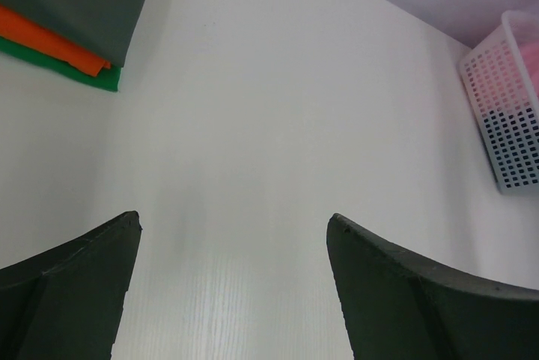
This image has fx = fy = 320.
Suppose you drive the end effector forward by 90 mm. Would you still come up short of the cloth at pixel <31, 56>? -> Yep.
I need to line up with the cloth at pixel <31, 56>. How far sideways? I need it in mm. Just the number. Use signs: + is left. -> +183
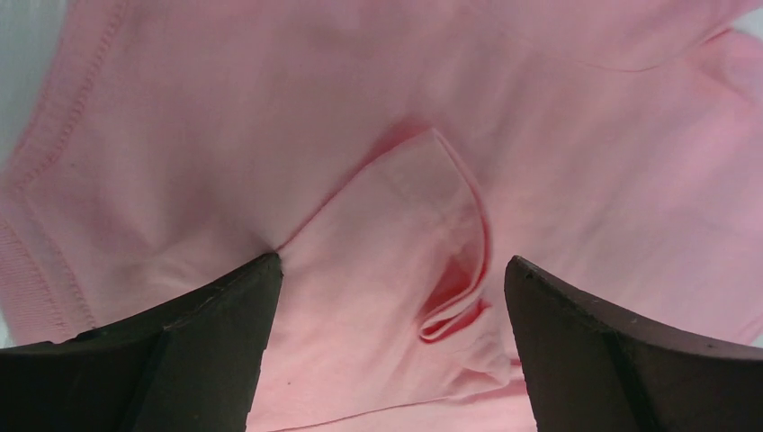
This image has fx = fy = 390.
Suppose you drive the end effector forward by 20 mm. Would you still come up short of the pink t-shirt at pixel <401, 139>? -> Yep.
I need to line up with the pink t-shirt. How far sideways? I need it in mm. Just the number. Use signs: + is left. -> -5
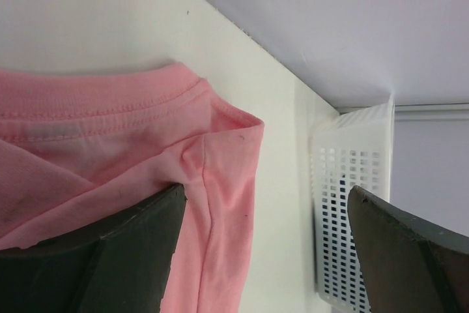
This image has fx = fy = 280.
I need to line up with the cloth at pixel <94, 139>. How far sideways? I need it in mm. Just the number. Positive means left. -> +67
